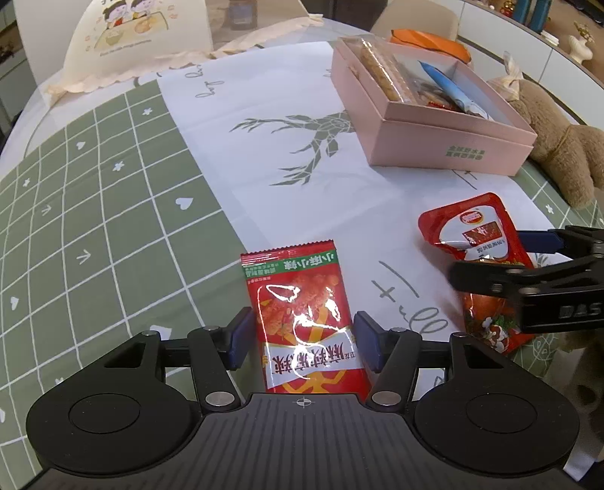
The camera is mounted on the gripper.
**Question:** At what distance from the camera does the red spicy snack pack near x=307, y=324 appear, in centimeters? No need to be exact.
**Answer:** Somewhere near 14 centimeters.

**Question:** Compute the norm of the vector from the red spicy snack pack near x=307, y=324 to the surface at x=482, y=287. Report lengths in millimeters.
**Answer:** My estimate is 102 millimeters.

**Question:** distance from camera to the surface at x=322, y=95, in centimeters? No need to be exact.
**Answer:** Around 31 centimeters.

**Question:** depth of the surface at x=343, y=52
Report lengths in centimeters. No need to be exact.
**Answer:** That's 27 centimeters.

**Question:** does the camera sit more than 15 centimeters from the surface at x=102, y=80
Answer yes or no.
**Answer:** yes

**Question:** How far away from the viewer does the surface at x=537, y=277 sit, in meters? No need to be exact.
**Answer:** About 0.10 meters from the camera.

